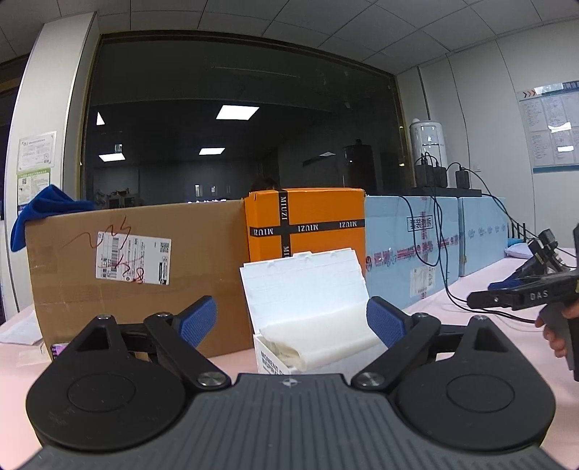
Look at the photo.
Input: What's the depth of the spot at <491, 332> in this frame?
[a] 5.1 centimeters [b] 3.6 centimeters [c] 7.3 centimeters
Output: [c]
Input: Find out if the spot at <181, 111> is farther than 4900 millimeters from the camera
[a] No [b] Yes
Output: [a]
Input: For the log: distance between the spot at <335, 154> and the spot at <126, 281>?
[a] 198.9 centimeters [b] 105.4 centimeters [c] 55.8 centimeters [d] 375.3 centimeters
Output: [d]
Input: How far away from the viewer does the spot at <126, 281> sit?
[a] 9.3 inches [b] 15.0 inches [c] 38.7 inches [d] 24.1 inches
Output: [b]
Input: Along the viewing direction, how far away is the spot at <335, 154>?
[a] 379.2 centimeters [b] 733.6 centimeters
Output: [a]
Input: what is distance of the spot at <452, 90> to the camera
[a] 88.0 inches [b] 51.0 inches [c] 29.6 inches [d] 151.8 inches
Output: [a]
